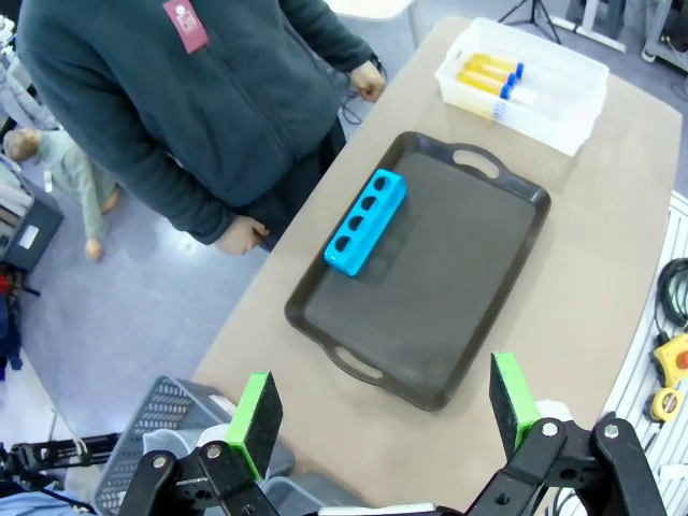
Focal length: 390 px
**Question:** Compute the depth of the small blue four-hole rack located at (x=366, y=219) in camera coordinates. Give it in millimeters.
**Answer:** About 584 millimeters

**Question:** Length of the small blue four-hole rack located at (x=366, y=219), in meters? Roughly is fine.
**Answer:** About 0.18 meters

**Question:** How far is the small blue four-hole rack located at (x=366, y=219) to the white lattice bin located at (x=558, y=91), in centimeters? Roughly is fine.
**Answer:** About 48 centimeters

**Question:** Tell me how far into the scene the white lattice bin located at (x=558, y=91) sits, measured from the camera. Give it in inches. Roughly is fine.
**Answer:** About 25 inches

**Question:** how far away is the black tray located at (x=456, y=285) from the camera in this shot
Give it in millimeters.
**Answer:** About 577 millimeters

